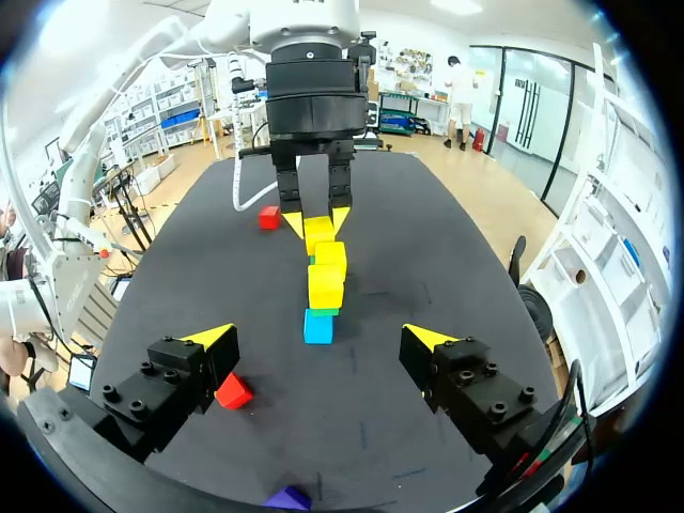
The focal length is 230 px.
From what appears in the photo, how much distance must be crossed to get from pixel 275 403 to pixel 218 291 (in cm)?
17.5

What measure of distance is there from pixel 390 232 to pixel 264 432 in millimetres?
352

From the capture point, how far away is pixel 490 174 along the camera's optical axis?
8.237 feet

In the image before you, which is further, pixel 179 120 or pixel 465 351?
pixel 179 120

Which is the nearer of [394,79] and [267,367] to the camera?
[267,367]

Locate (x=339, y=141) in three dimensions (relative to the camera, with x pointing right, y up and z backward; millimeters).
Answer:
(11, 96, -188)

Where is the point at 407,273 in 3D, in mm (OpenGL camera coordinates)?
(119, -36, -318)

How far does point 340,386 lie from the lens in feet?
0.67

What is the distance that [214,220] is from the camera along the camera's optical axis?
0.41 meters

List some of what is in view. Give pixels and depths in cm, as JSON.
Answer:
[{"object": "red cube", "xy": [233, 392], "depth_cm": 16.9}, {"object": "blue end cube", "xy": [317, 326], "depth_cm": 22.9}]

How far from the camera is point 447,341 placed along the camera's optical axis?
73 mm

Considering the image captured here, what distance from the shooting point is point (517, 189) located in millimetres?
2280

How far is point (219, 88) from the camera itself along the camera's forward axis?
2927 mm

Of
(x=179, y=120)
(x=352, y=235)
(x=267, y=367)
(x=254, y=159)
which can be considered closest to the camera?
(x=267, y=367)

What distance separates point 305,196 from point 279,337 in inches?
12.20

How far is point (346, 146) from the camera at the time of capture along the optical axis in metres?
0.19

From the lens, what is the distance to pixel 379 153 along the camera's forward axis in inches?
26.09

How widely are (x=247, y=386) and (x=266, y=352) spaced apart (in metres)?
0.05
